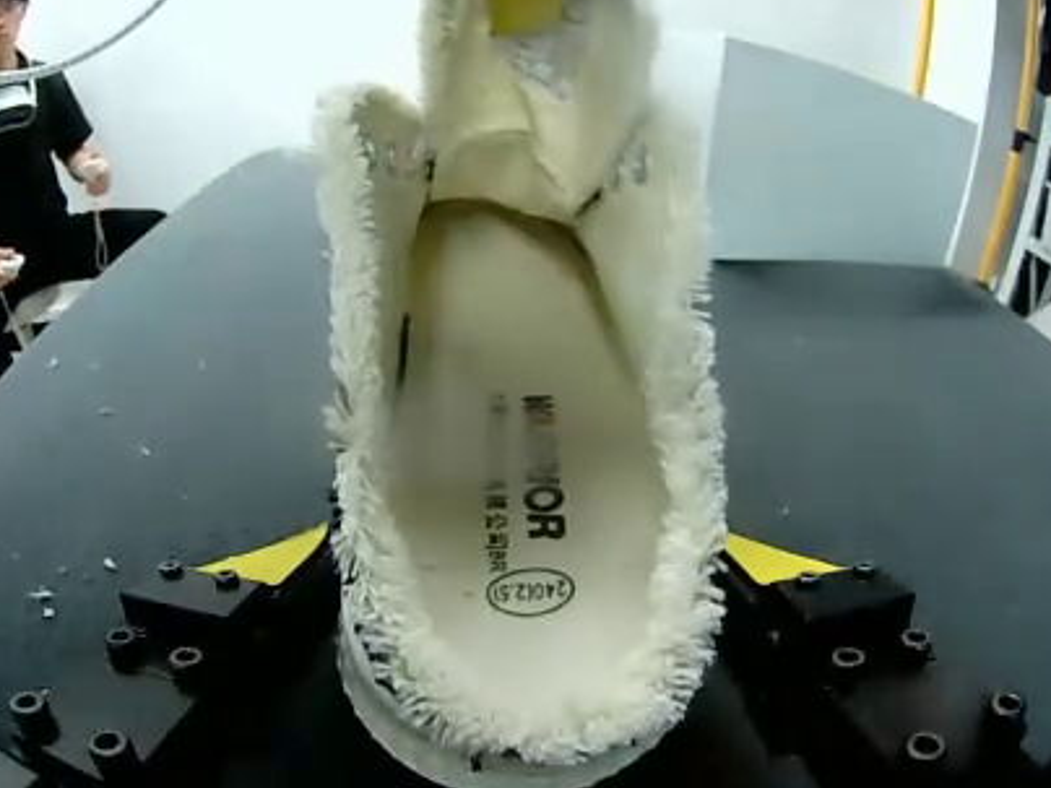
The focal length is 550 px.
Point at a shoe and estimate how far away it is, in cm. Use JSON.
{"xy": [529, 417], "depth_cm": 14.5}
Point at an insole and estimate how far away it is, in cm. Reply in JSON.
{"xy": [524, 472], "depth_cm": 13.1}
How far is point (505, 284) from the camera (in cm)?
16.8
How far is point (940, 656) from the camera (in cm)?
9.8
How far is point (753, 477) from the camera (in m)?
0.164
